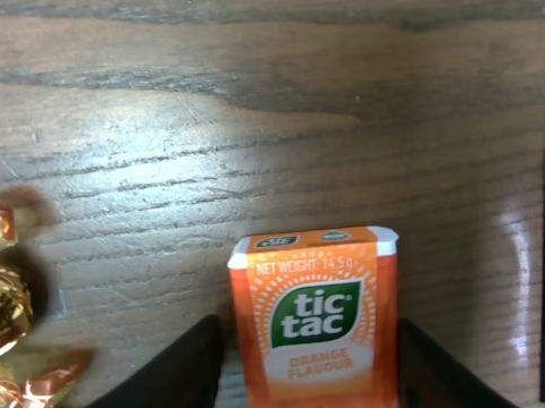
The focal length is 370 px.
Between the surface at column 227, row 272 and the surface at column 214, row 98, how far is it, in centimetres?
4.4
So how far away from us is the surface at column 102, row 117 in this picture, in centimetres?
9.0
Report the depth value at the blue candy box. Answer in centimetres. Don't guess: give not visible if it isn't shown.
not visible
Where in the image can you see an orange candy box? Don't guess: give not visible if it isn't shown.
column 313, row 312
